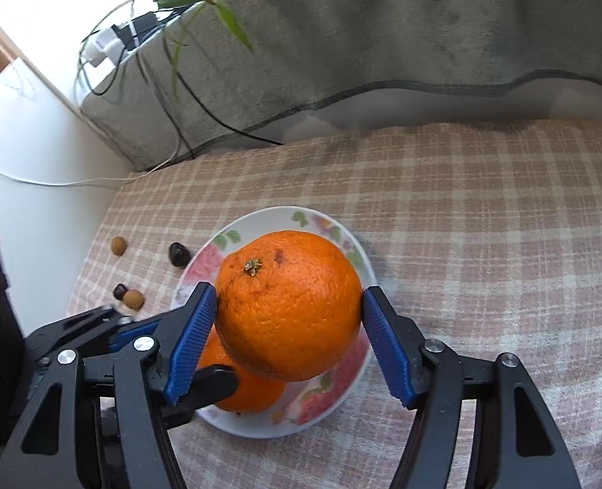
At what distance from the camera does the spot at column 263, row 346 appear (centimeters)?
Estimated at 10.4 cm.
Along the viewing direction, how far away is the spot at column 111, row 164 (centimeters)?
47.4 cm or so.
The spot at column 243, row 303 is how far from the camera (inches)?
It's about 4.3 in away.
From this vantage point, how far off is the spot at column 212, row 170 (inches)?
Estimated at 14.4 in.
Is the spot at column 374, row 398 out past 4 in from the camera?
Yes
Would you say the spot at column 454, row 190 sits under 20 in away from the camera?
Yes
